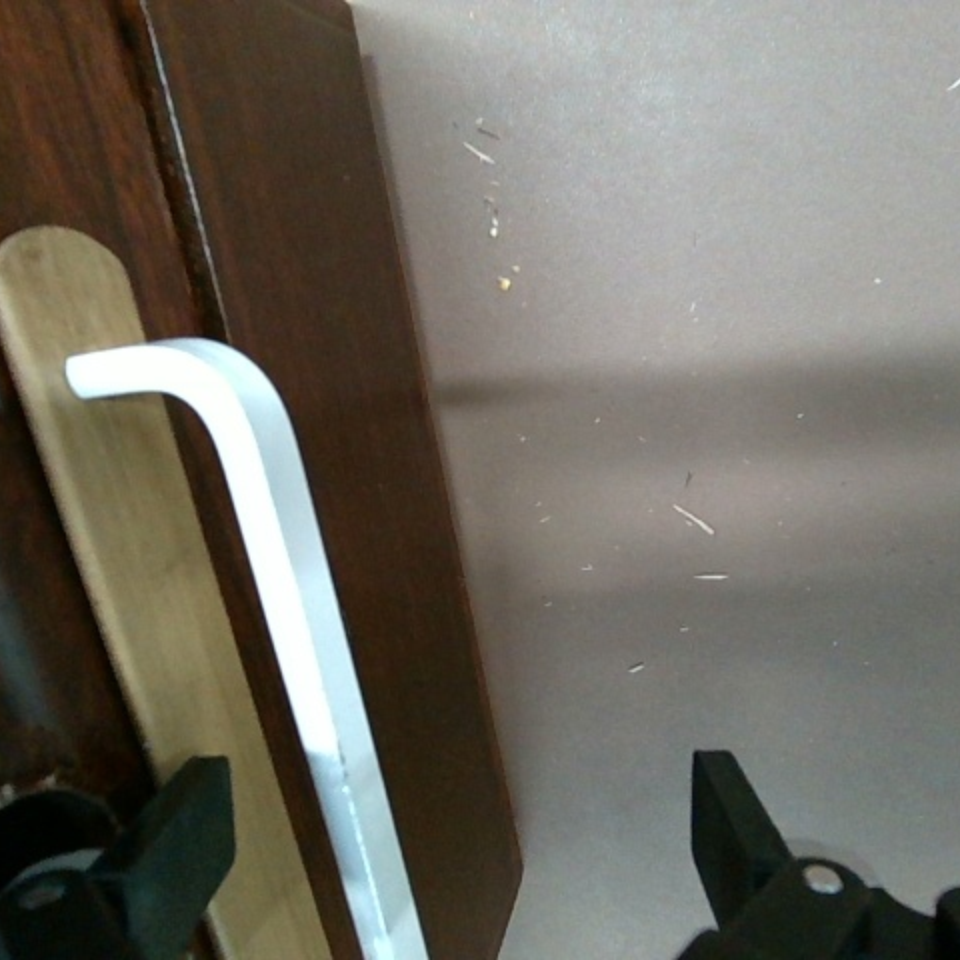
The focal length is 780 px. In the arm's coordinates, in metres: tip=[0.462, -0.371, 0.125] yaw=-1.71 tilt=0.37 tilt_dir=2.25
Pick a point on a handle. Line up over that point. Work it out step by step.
Handle: at (279, 541)
Spot straight below the gripper: (575, 535)
Error right in the image ≈ -0.021 m
Error up in the image ≈ 0.065 m
Image right, in the arm's axes = (cos(yaw), sin(yaw)) = (cos(-1.71), sin(-1.71)) = (-0.139, -0.990)
Image up, in the arm's axes = (-sin(yaw), cos(yaw)) = (0.990, -0.139)
Move = error right * image right + error up * image up = -0.021 * (-0.139, -0.990) + 0.065 * (0.990, -0.139) = (0.067, 0.012) m
New position = tip + move = (0.462, -0.371) + (0.067, 0.012) = (0.529, -0.359) m
Length of the move = sqrt(0.067^2 + 0.012^2) = 0.068 m
Lined up to begin with (within 0.02 m)? 0.068 >= 0.02, so no
